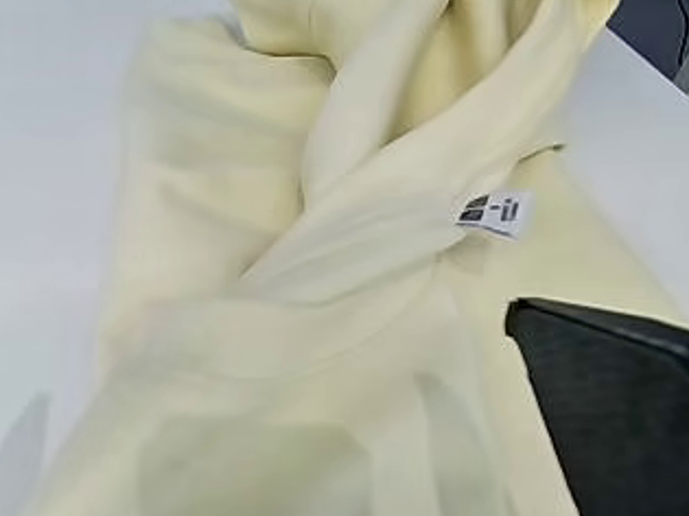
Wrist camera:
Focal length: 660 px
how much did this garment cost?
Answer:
Can't tell from a photo.
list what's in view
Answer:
A pale yellow garment with a small tag on a white surface, a black gripper finger at the right, and something dark in the top right corner.
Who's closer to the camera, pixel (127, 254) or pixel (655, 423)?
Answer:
pixel (655, 423)
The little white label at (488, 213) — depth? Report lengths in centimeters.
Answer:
17.1
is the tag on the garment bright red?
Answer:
No, the tag is white with dark markings.
